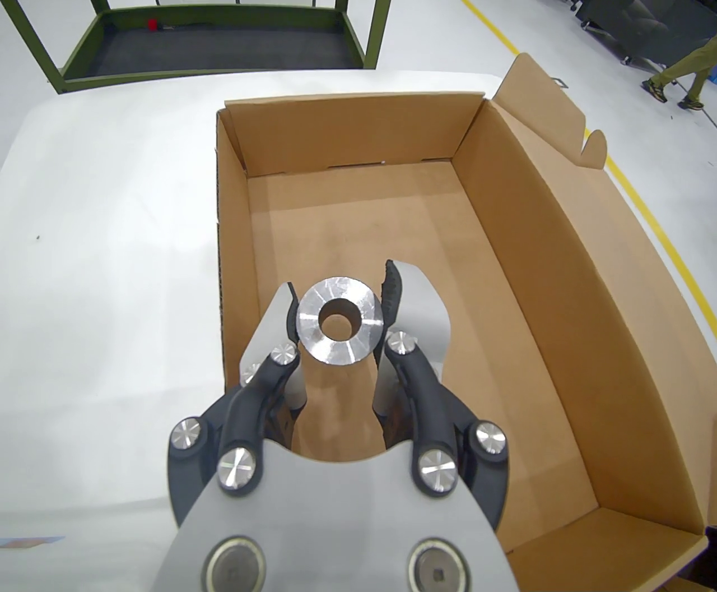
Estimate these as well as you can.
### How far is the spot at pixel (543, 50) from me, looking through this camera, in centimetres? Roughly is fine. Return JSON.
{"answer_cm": 185}

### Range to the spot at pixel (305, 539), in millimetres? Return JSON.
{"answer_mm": 47}

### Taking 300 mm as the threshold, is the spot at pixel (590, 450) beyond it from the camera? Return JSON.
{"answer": false}

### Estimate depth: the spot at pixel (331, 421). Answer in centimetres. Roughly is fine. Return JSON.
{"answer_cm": 17}

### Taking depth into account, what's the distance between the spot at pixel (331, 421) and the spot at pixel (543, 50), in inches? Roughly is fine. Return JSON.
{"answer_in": 114}

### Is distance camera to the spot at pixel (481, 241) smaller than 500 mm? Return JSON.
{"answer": true}

